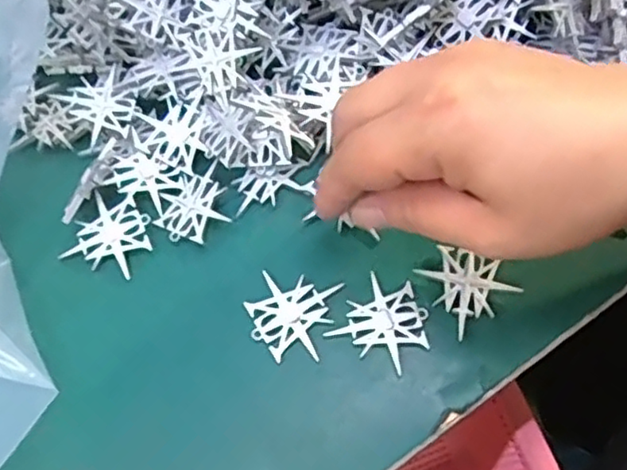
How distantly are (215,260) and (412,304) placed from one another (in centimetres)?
8.6

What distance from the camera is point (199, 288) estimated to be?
269 mm

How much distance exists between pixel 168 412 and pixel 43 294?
77 millimetres

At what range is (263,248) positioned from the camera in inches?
10.78

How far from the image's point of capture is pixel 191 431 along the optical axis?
24.5 centimetres

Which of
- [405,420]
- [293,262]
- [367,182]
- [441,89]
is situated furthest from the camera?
[293,262]

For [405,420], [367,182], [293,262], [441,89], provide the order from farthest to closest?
[293,262] → [405,420] → [367,182] → [441,89]

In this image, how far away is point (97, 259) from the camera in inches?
10.84

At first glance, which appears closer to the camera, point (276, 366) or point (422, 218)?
point (422, 218)

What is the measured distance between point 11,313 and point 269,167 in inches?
4.95

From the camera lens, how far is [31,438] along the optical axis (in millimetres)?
241

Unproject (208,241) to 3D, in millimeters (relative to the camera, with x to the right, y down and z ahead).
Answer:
(-46, 3, 277)

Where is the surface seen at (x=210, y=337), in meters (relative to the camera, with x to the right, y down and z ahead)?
(-0.042, 0.042, 0.260)

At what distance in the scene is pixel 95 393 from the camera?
0.819 ft

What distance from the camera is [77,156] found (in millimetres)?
300

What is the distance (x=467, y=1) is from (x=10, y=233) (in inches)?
9.16

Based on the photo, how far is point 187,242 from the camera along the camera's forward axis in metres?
0.277

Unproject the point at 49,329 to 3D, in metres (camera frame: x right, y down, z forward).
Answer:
(-0.110, 0.039, 0.263)

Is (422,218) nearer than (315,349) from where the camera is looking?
Yes

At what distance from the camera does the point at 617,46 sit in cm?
29.1

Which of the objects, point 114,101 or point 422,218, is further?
point 114,101

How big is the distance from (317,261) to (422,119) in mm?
100

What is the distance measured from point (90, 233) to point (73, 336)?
0.149ft
